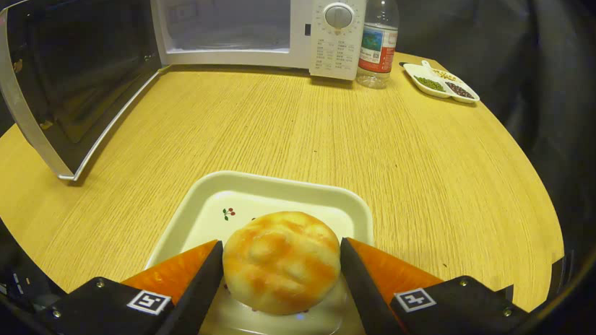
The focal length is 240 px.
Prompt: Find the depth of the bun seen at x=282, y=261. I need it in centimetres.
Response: 11.5

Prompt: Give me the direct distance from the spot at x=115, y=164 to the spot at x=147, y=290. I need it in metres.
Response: 0.230

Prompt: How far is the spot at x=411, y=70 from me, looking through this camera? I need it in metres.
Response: 0.434

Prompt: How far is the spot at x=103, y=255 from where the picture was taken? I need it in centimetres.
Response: 14.7

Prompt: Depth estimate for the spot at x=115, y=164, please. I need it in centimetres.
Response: 22.8

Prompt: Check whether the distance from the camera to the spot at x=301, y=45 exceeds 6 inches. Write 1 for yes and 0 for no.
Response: 1

